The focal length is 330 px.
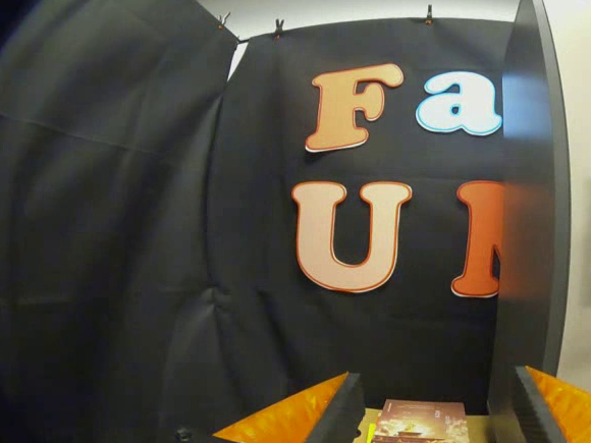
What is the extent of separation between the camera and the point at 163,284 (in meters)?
0.820

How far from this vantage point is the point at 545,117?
0.881ft

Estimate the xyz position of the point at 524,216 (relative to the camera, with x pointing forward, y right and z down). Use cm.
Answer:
(36.9, 31.2, -1.0)

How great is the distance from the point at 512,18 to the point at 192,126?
3.604 feet

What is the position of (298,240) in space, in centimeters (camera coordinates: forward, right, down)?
(87.1, 0.6, 5.7)

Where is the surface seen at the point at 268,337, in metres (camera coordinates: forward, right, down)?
(0.894, -0.100, 0.368)

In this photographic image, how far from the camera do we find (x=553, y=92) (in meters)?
0.247

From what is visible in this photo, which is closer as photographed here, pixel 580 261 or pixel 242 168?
pixel 580 261

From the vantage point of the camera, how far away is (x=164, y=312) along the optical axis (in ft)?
2.637

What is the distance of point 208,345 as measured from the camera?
863 millimetres

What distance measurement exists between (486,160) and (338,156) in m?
0.387

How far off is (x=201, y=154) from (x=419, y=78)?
688 millimetres

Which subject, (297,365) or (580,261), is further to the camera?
(297,365)

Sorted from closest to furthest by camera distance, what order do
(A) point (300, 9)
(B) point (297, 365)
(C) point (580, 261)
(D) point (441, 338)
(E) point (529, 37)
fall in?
(C) point (580, 261) → (E) point (529, 37) → (D) point (441, 338) → (B) point (297, 365) → (A) point (300, 9)

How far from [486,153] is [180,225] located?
84.5 centimetres

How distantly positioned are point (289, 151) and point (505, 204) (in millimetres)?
612

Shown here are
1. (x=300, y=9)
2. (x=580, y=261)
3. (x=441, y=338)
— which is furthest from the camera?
(x=300, y=9)

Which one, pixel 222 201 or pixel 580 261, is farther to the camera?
pixel 222 201

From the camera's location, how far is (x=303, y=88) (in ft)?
3.106

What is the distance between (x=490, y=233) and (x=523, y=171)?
29.9 centimetres

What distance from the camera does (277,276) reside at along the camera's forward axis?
0.899m

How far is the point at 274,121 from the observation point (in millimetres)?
969

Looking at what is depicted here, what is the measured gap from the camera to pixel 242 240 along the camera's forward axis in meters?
0.939
